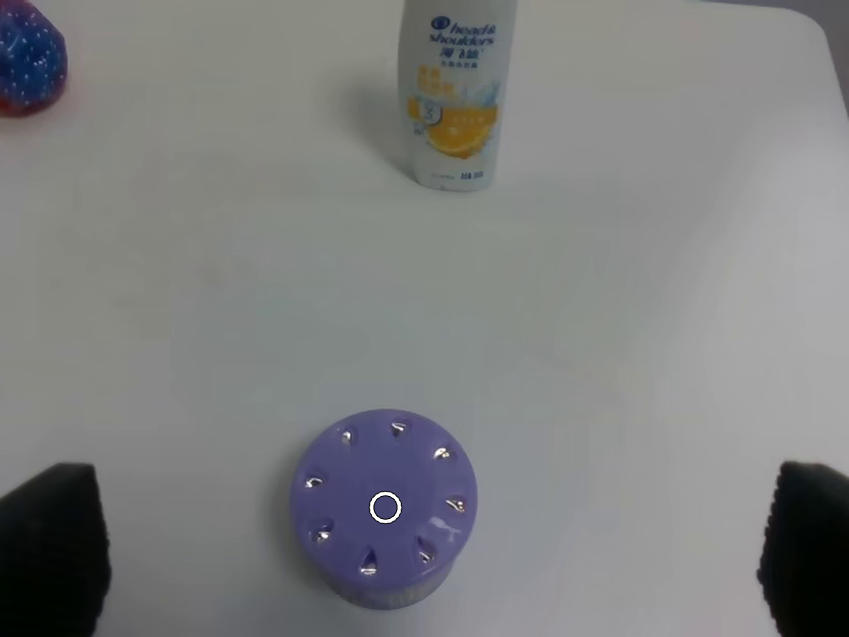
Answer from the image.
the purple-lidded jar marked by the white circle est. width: 8.5 centimeters
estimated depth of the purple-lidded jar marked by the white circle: 30.3 centimeters
